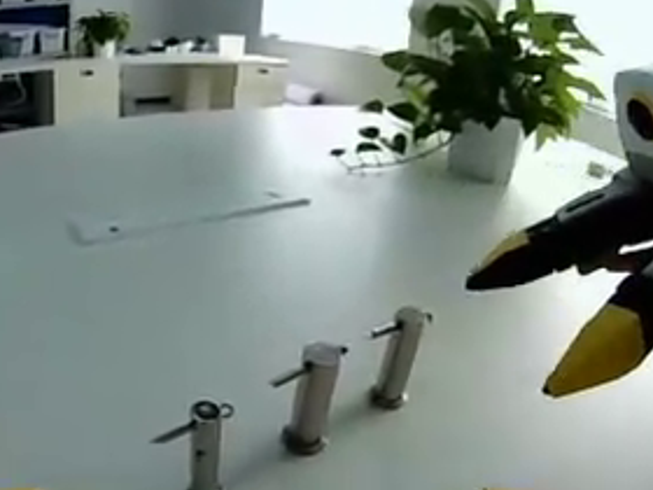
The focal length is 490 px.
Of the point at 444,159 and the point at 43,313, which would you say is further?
the point at 444,159

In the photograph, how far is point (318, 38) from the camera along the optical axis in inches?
153.00

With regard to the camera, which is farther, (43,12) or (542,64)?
(43,12)

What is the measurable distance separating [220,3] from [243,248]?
5.211m

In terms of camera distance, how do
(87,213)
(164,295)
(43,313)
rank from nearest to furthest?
(43,313) < (164,295) < (87,213)

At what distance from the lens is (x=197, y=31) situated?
525.7 cm

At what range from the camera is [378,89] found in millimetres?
3477

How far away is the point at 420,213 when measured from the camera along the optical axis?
0.668 metres

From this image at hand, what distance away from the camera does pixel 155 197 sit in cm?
58.8

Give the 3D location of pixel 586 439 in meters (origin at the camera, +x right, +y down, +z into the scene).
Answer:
(0.192, 0.132, 0.300)

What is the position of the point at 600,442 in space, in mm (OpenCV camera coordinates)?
(204, 135, 298)

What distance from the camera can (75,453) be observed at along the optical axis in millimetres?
226

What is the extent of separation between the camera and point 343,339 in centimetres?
37.2

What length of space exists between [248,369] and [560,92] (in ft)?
2.551

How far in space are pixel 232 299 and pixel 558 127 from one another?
71.6 cm

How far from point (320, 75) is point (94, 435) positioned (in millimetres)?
3976

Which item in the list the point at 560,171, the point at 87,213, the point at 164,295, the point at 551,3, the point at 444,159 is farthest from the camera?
the point at 551,3

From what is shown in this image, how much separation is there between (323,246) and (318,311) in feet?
0.425

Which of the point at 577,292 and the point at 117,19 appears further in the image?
the point at 117,19

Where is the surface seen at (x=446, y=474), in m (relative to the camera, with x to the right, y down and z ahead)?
(0.074, 0.131, 0.261)

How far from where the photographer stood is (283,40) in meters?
4.180

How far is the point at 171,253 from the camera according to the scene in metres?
0.456

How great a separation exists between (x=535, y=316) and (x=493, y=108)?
0.441 meters
